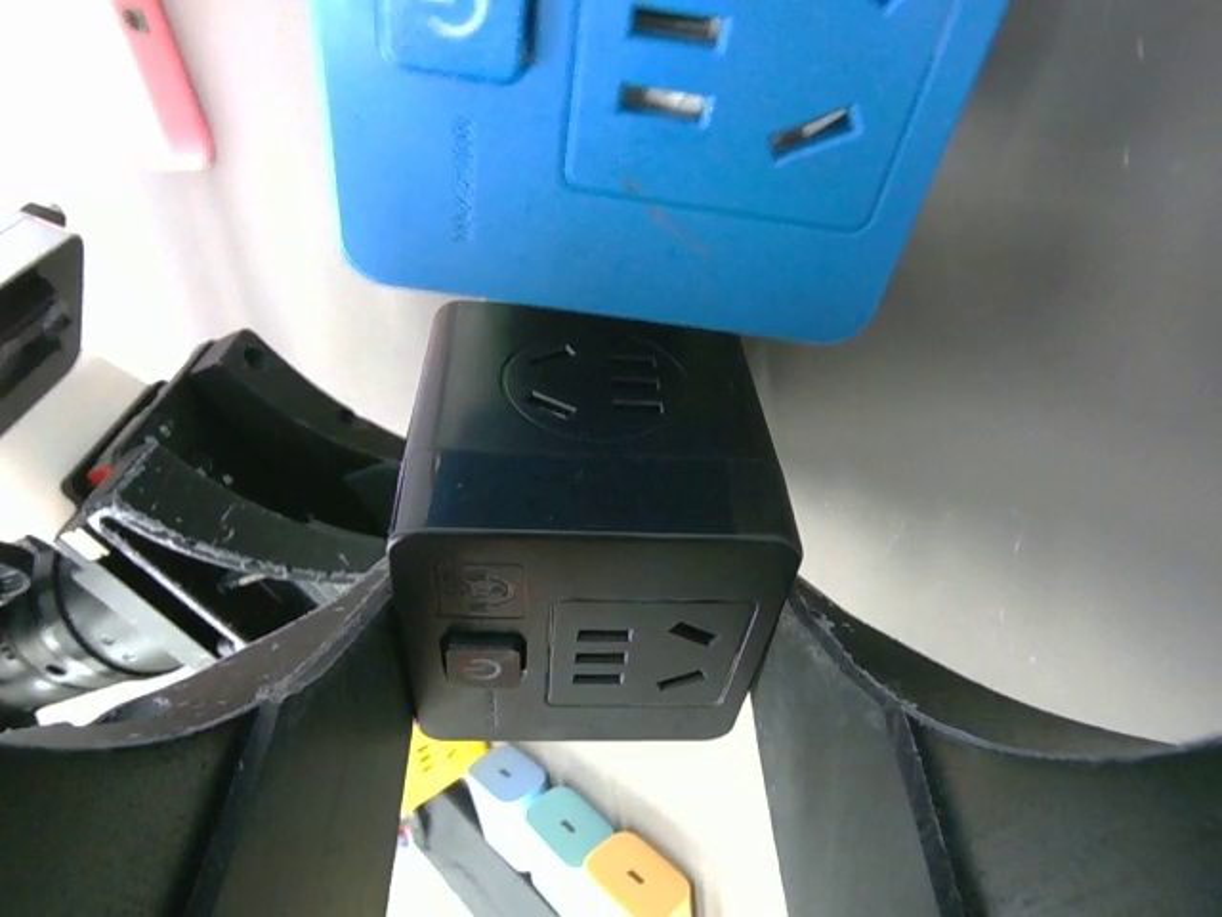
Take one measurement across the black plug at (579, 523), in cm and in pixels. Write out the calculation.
Physical size ~ 5.5 cm
Edges: (395, 517), (796, 531)
Apparent size = sqrt((796 - 395)**2 + (531 - 517)**2) = 401 px
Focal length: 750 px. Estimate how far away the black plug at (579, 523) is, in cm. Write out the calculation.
Distance = focal length * physical size / apparent size = 750 * 5.5 / 401 = 10.3 cm
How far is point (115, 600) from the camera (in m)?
0.188
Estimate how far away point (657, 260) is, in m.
0.090
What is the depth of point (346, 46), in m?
0.076
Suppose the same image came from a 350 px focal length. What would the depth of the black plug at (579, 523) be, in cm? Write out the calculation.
Distance = focal length * physical size / apparent size = 350 * 5.5 / 401 = 4.8 cm
